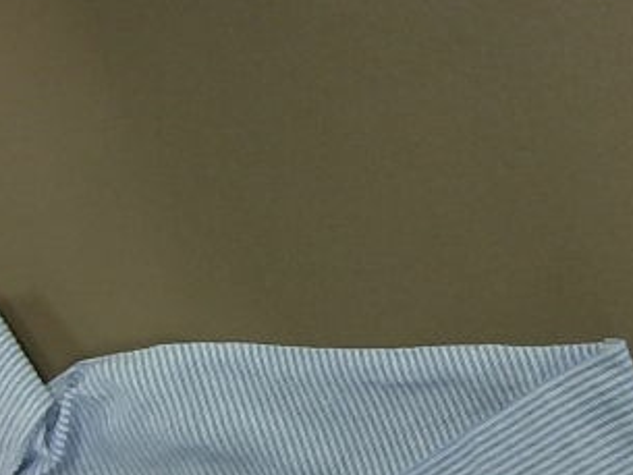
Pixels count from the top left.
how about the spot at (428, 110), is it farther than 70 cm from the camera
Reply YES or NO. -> NO
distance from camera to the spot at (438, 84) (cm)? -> 28.3 cm
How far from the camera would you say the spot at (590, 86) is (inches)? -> 10.6 in
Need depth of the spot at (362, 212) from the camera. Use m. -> 0.289 m
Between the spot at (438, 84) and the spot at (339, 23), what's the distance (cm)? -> 3.6 cm
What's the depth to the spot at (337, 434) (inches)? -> 11.3 in
